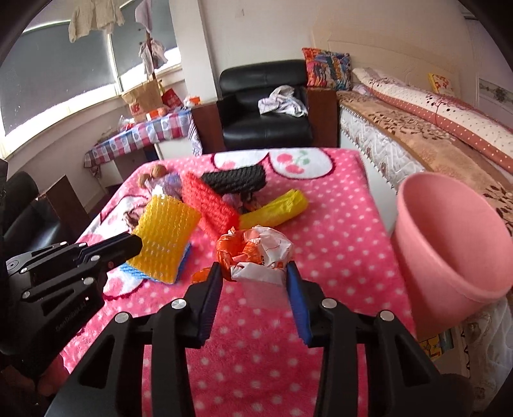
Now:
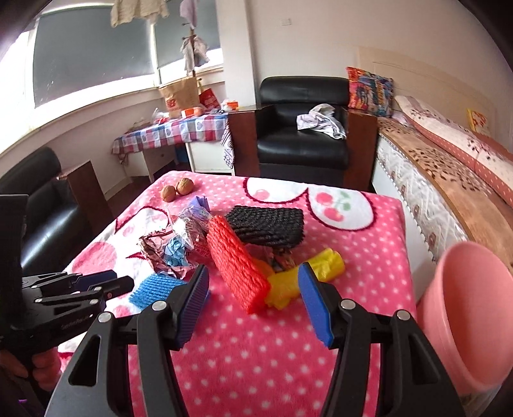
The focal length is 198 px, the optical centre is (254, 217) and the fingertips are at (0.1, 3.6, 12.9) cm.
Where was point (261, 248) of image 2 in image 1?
[230, 197]
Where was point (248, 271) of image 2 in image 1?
[217, 205]
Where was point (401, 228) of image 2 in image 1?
[360, 171]
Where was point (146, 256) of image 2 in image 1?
[131, 228]
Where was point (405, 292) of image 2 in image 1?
[370, 216]
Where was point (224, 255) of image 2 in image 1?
[197, 200]
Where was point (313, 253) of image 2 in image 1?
[277, 197]
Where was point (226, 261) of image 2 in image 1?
[199, 205]
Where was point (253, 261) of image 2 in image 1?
[221, 199]
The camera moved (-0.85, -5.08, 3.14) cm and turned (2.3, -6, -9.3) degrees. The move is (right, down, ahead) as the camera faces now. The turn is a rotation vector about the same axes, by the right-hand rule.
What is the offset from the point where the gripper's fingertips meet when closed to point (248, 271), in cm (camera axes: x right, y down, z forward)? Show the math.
Match in image 1: (217, 205)
Lens distortion: small
Corrected for the turn = (217, 205) rotated by (-2.3, 6, 9.3) degrees = (240, 209)
Disparity in y = 209 - 271 = -62 px
Pixels from centre = 209 - 217 = -8 px
Depth = (focal length * move down - pixels from centre * move ahead) / disparity = (198 * (-5.08) - (-8) * 3.14) / (-62) = (-1005.84 - (-25.12)) / (-62) = -980.72 / (-62) = 15.8 cm
Right of the camera ~ -0.6 cm
Down from the camera ~ 4.5 cm
Offset = (right, down, depth) - fingertips = (-0.6, 4.5, 15.8) - (0.1, 3.6, 12.9) = (-0.7, 0.9, 2.9) cm
Between the fingers? no
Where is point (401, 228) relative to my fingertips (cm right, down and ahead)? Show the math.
Match in image 1: (360, 171)
Lens distortion: too large to triangulate
Depth ~ 24.0 cm
Right of the camera ~ 22.3 cm
Down from the camera ~ 1.7 cm
Offset = (right, down, depth) - fingertips = (22.3, 1.7, 24.0) - (0.1, 3.6, 12.9) = (22.2, -1.9, 11.1) cm
Between the fingers? no
